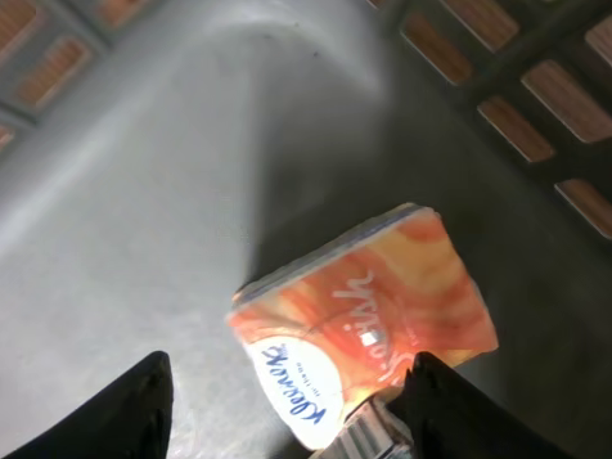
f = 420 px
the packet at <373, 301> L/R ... right
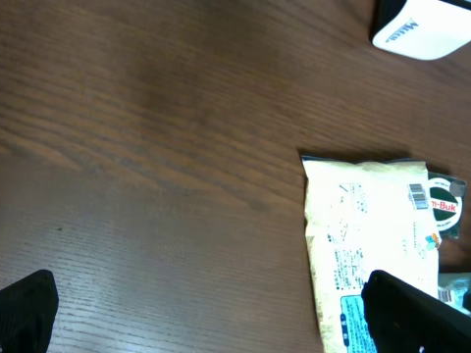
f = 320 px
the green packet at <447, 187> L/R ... right
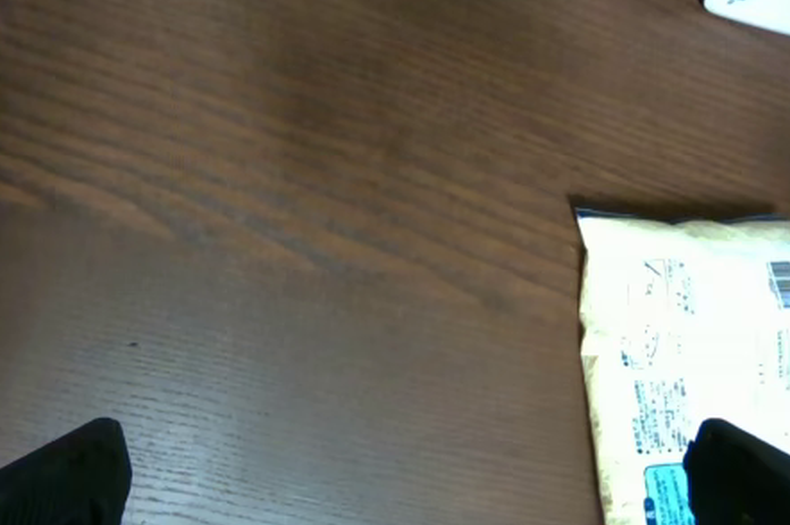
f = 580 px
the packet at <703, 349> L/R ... right
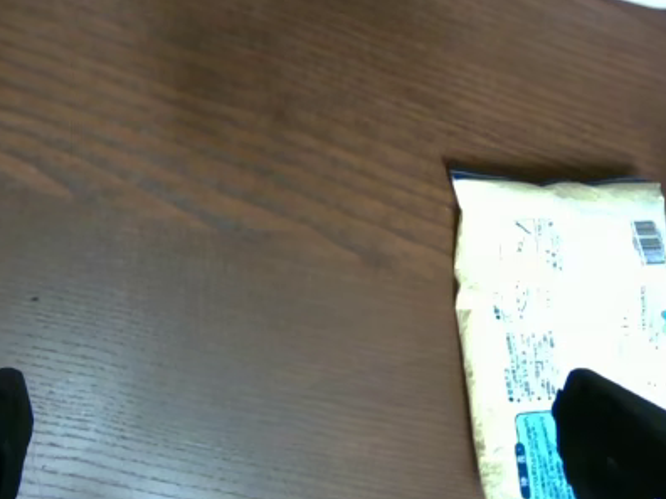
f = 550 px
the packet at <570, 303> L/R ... right
